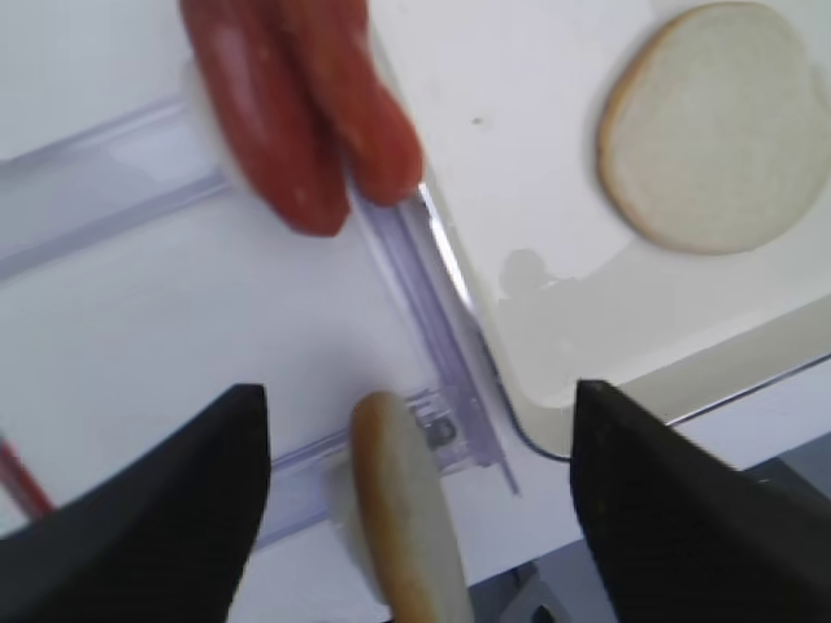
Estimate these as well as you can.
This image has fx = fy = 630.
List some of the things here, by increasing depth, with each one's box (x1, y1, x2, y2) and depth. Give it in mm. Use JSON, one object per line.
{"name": "red sausage", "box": [260, 0, 423, 205], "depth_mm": 162}
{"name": "red sausage", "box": [180, 0, 349, 236], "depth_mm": 167}
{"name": "white plastic tray", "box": [373, 0, 831, 457], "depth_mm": 229}
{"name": "beige round disc", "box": [599, 3, 831, 254], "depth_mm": 236}
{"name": "red stick", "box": [0, 437, 53, 520], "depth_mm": 244}
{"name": "clear plastic container", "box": [0, 100, 515, 546], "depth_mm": 244}

